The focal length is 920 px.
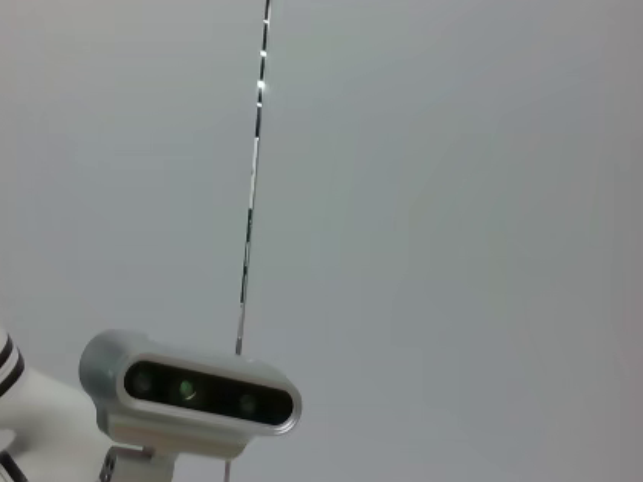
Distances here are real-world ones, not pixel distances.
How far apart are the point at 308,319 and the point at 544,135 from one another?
28.1 cm

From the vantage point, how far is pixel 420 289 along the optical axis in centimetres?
85.7

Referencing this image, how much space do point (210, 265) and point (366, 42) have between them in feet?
0.822

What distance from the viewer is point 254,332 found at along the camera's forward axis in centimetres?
83.9

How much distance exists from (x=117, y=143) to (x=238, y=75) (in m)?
0.124

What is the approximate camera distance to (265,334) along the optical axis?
0.840 meters

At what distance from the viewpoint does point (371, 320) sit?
0.852 metres

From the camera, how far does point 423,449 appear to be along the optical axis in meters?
0.858

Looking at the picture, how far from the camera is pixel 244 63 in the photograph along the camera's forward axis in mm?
835

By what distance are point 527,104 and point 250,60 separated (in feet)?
0.862

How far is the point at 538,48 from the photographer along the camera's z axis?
87.1cm

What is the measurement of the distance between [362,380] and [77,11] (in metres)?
0.417

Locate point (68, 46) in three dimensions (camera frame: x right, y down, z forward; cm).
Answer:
(-22.3, -17.1, 81.5)

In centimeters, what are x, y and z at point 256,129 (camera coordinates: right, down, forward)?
(-5.9, -10.2, 83.7)

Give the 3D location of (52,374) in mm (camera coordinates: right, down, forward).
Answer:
(-233, 116, 814)

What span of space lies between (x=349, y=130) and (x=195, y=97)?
14.4 centimetres

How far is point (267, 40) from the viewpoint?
2.757 feet

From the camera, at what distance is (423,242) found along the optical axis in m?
0.858
